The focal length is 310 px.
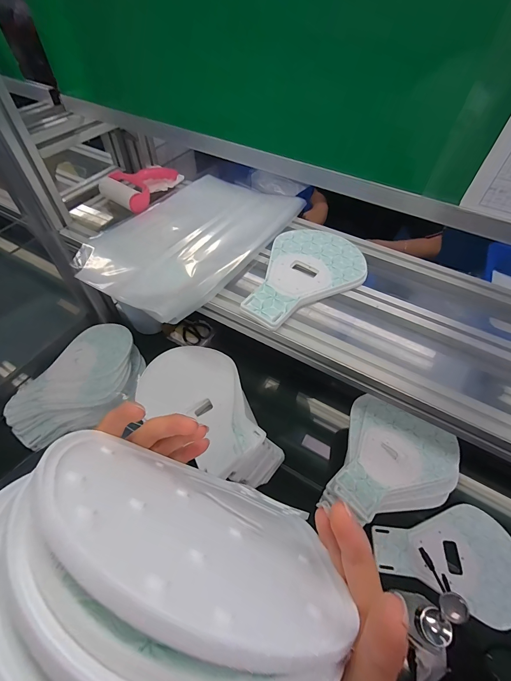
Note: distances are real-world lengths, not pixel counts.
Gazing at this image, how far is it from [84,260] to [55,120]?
0.26m

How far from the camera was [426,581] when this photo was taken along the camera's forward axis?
1.691 ft

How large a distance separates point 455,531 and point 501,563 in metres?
0.08

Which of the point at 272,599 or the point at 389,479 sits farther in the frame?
the point at 389,479

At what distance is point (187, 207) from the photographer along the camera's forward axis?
66.5 centimetres

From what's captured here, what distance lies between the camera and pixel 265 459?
519 mm

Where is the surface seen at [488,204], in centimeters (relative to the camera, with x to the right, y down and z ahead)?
(25.9, -15.1, 34.5)

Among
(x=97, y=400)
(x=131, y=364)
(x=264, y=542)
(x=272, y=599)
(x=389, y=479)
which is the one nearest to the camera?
(x=272, y=599)

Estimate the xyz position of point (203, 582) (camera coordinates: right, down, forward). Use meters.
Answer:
(-0.020, 0.095, 0.122)

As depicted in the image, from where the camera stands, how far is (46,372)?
0.72 m

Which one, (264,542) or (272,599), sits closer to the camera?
(272,599)

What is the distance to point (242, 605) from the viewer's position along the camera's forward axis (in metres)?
0.12

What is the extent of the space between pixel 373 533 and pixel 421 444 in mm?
183

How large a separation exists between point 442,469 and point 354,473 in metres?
0.16

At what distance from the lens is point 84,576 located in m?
0.10

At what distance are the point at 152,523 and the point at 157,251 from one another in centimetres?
50.1

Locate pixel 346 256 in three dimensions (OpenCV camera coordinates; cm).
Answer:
(16.5, -15.3, 56.5)

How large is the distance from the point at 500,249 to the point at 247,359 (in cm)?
83.1

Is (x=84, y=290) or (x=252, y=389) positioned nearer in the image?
(x=84, y=290)

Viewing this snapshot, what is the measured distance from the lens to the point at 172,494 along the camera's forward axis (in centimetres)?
18.7

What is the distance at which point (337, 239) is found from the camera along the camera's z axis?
1.951 ft

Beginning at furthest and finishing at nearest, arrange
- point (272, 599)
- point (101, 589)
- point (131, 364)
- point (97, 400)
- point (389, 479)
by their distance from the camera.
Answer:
point (131, 364)
point (97, 400)
point (389, 479)
point (272, 599)
point (101, 589)

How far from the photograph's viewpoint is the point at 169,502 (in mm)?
174
